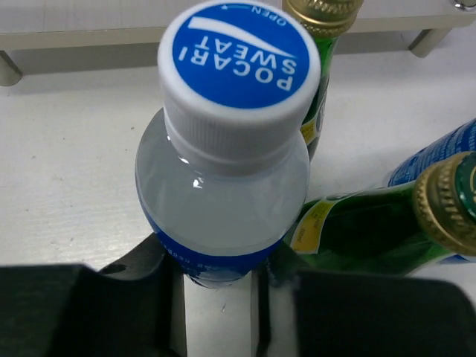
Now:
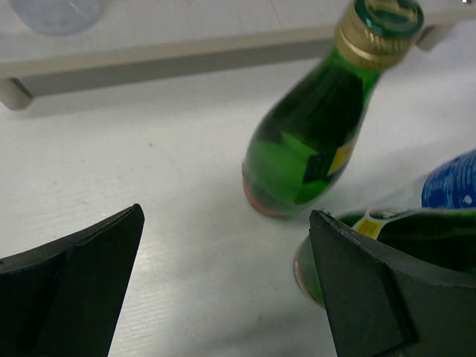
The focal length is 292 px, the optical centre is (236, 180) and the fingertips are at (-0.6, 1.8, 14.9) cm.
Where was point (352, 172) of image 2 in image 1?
[333, 168]
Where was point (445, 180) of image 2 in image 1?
[409, 169]
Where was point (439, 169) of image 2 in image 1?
[406, 161]
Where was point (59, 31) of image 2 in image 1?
[47, 8]
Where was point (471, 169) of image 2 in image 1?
[430, 157]
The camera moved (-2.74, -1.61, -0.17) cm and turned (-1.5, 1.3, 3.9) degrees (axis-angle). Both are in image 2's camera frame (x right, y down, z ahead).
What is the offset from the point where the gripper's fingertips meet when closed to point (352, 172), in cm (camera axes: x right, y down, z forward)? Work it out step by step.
Same point in image 1: (333, 168)
Lens distortion: small
Without the rotation = (333, 168) rotated by (1.5, -1.3, -3.9) degrees = (325, 154)
Parallax in x = 325 - 352 = -27 px
Pixels from centre = 325 - 236 = 89 px
Depth = (focal length * move right - pixels from centre * move ahead) / parallax = (292 * (-2.74) - 89 * (-0.17)) / (-27) = (-800.08 - (-15.13)) / (-27) = -784.95 / (-27) = 29.1 cm
Right of the camera = (x - centre x) * depth / focal length = (352 - 236) * 29.1 / 292 = 11.6 cm
Down from the camera = (y - centre y) * depth / focal length = (172 - 180) * 29.1 / 292 = -0.8 cm
From the fingertips = (right, down, depth) - fingertips = (11.6, -0.8, 29.1) - (-0.6, 1.8, 14.9) = (12.2, -2.6, 14.2) cm
Would closing now pinch that exact spot? no
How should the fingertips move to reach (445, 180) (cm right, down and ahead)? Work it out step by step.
Same point in image 1: (409, 169)
Lens distortion: small
Without the rotation = (409, 169) rotated by (1.5, -1.3, -3.9) degrees = (399, 150)
Parallax in x = 399 - 445 = -46 px
Pixels from centre = 399 - 236 = 163 px
Depth = (focal length * move right - pixels from centre * move ahead) / parallax = (292 * (-2.74) - 163 * (-0.17)) / (-46) = (-800.08 - (-27.71)) / (-46) = -772.37 / (-46) = 16.8 cm
Right of the camera ≈ 12.2 cm
Down from the camera ≈ 0.0 cm
From the fingertips = (right, down, depth) - fingertips = (12.2, 0.0, 16.8) - (-0.6, 1.8, 14.9) = (12.8, -1.8, 1.9) cm
Would closing now pinch that exact spot? no
